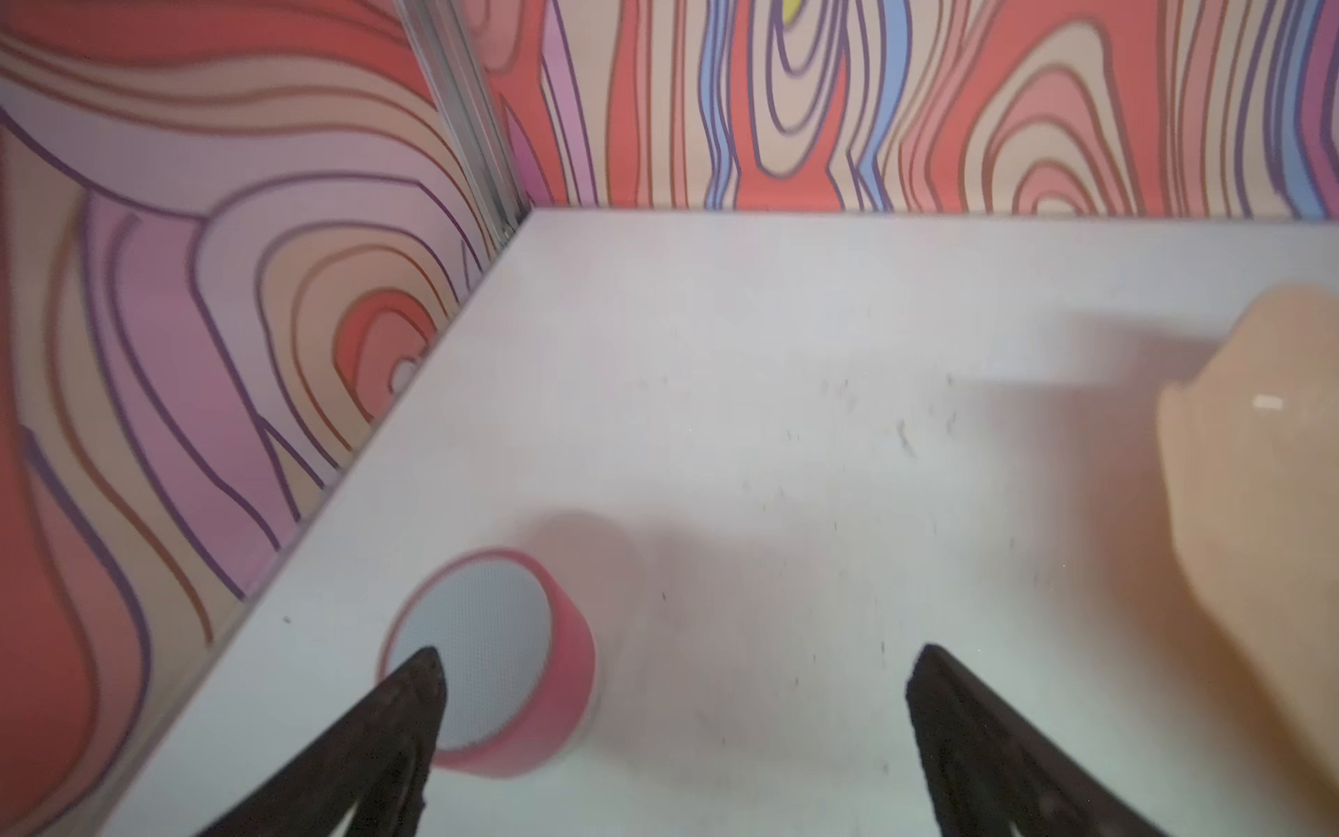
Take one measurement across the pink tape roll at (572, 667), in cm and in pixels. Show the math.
True size ≈ 7.1 cm
Edge pixels: (437, 574), (553, 755)
Size in the image = √((553 - 437)² + (755 - 574)²) = 215 px
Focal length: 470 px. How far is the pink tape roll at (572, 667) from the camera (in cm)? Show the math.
Distance = focal length · true size / size in the image = 470 · 7.1 / 215 = 15.5 cm
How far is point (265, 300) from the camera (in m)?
0.282
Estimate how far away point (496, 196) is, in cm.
45.2
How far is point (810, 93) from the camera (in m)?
0.360
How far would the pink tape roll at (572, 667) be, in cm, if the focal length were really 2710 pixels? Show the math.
Distance = focal length · true size / size in the image = 2710 · 7.1 / 215 = 89.5 cm
